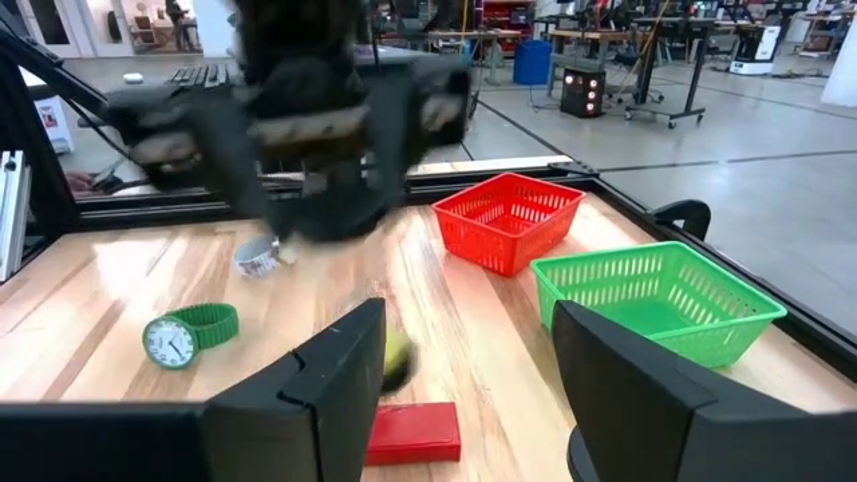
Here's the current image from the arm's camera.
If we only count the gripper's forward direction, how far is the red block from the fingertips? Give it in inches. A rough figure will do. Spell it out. four inches
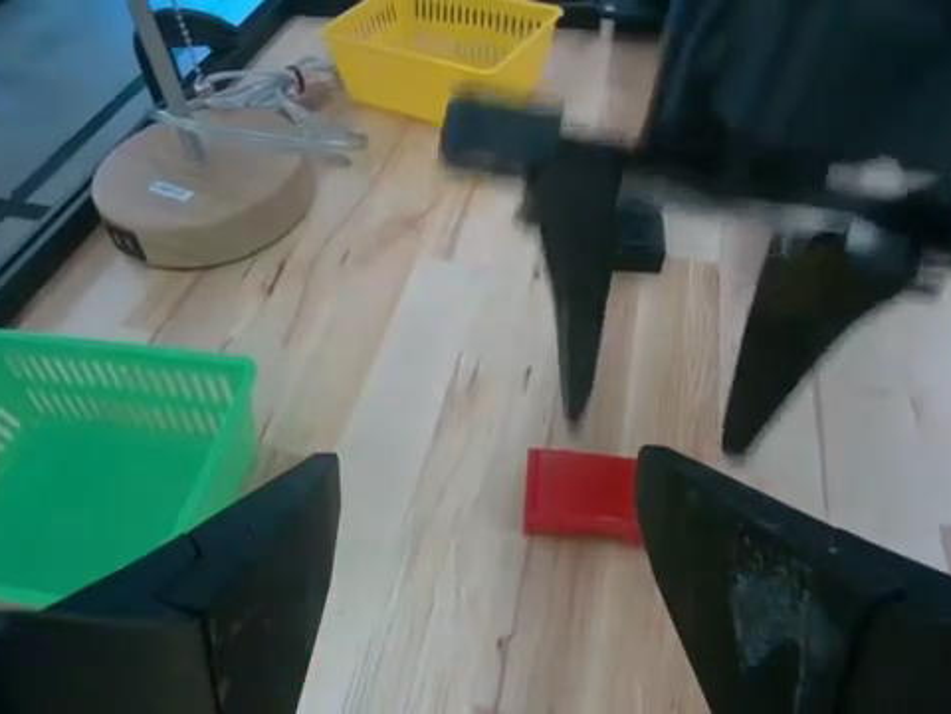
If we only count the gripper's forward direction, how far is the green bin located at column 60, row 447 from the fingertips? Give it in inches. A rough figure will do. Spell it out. seven inches
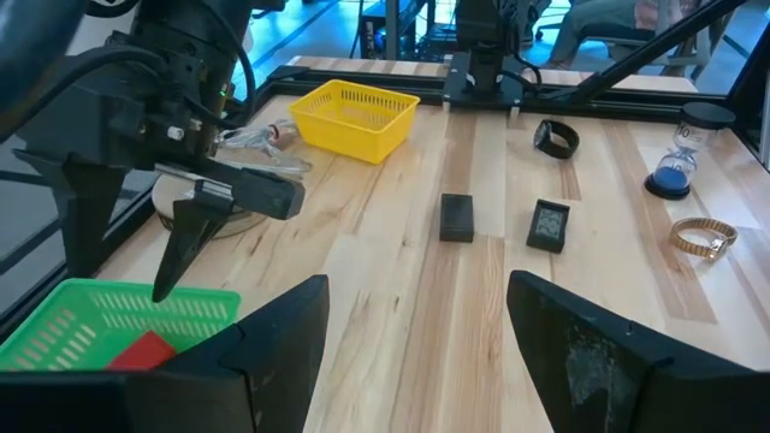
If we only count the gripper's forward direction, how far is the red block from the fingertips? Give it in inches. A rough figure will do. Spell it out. six inches
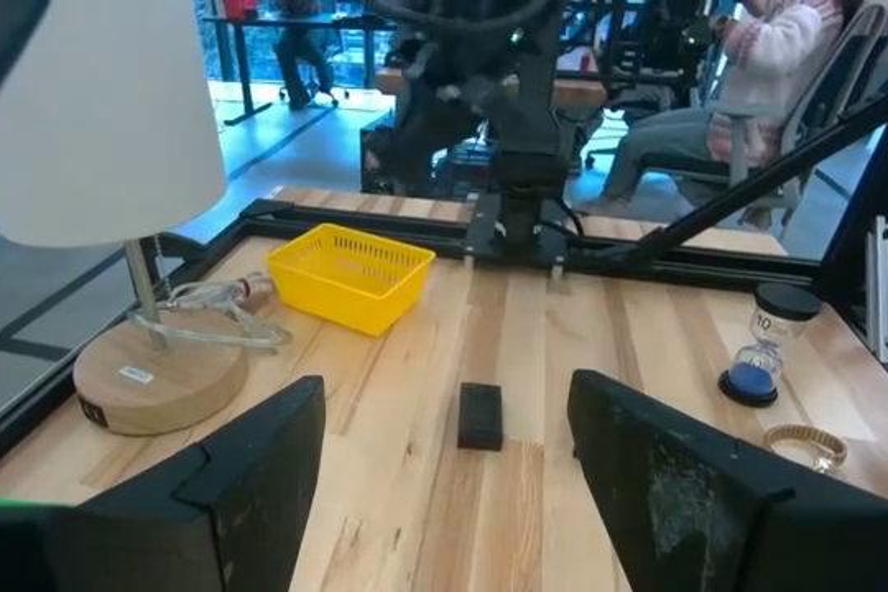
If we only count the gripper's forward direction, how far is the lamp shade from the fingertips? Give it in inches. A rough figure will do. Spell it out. nine inches
